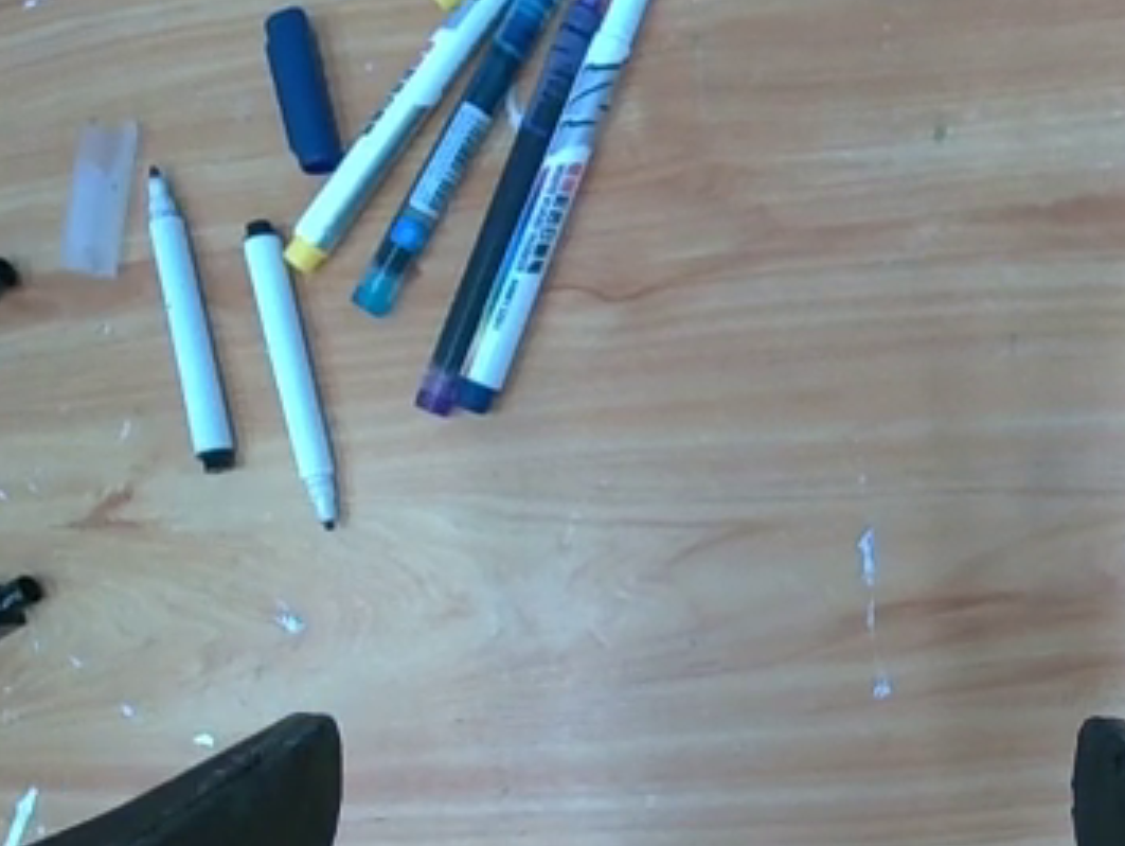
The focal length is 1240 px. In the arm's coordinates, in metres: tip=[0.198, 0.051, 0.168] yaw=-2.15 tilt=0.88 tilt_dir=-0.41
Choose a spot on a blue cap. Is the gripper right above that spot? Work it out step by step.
Blue cap: at (293, 49)
Going straight down, the gripper lands at: (817, 660)
Error right in the picture ≈ -0.138 m
Error up in the picture ≈ 0.160 m
Picture right, in the arm's axes = (cos(yaw), sin(yaw)) = (cos(-2.15), sin(-2.15)) = (-0.547, -0.837)
Picture up, in the arm's axes = (-sin(yaw), cos(yaw)) = (0.837, -0.547)
Move = error right * picture right + error up * picture up = -0.138 * (-0.547, -0.837) + 0.160 * (0.837, -0.547) = (0.209, 0.028) m
Goal = tip + move = (0.198, 0.051) + (0.209, 0.028) = (0.407, 0.079) m
Distance to move = sqrt(0.209^2 + 0.028^2) = 0.211 m
Lined up (within 0.02 m)? 0.211 >= 0.02, so no
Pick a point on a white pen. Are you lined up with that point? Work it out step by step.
White pen: at (265, 249)
Going straight down, the gripper lands at: (817, 660)
Error right in the picture ≈ -0.147 m
Error up in the picture ≈ 0.108 m
Picture right, in the arm's axes = (cos(yaw), sin(yaw)) = (cos(-2.15), sin(-2.15)) = (-0.547, -0.837)
Picture up, in the arm's axes = (-sin(yaw), cos(yaw)) = (0.837, -0.547)
Move = error right * picture right + error up * picture up = -0.147 * (-0.547, -0.837) + 0.108 * (0.837, -0.547) = (0.171, 0.064) m
Goal = tip + move = (0.198, 0.051) + (0.171, 0.064) = (0.369, 0.115) m
Distance to move = sqrt(0.171^2 + 0.064^2) = 0.183 m
Lined up (within 0.02 m)? 0.183 >= 0.02, so no
